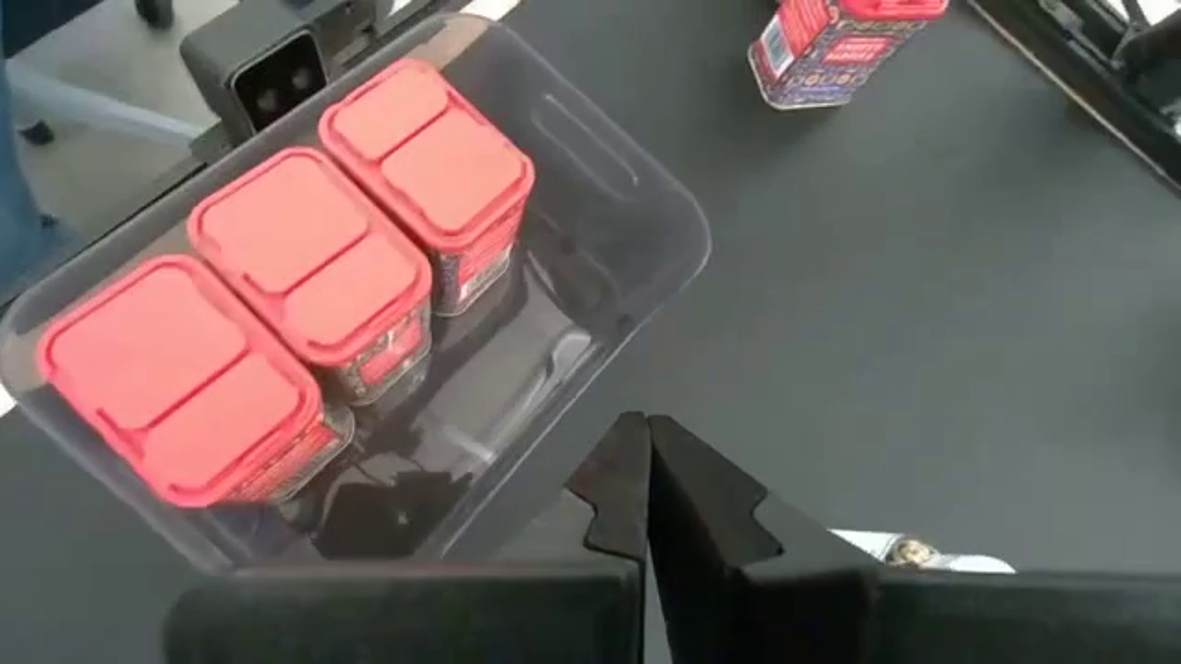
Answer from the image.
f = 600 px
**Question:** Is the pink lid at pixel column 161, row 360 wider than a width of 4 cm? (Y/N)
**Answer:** Y

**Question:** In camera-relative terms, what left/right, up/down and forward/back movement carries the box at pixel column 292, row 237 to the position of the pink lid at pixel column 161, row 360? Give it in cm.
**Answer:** left 2.7 cm, down 3.7 cm, back 1.9 cm

